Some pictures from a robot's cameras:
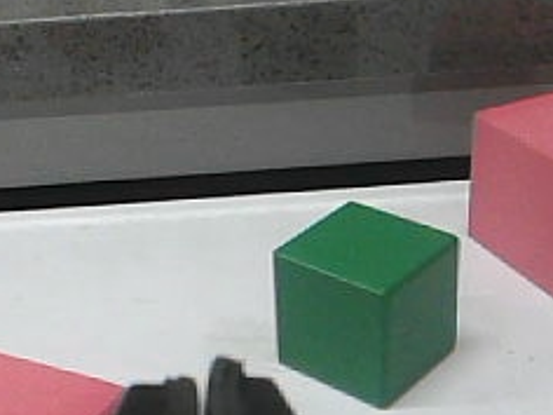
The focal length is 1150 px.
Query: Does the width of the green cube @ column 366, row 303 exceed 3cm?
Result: yes
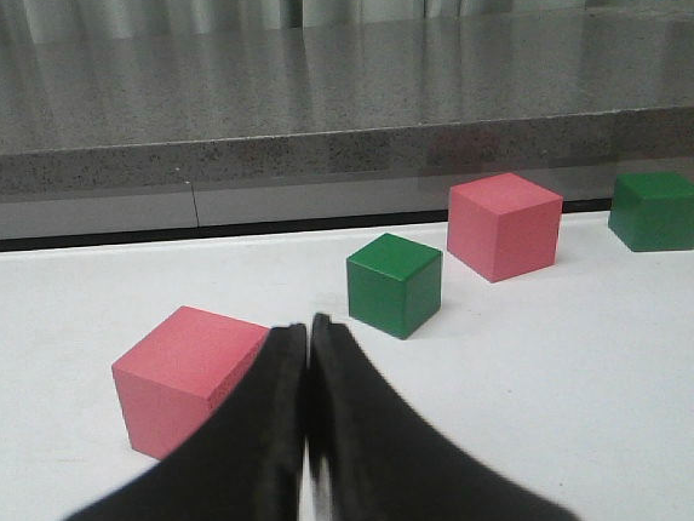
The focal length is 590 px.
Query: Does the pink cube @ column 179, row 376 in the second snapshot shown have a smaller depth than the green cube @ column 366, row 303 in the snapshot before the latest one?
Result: yes
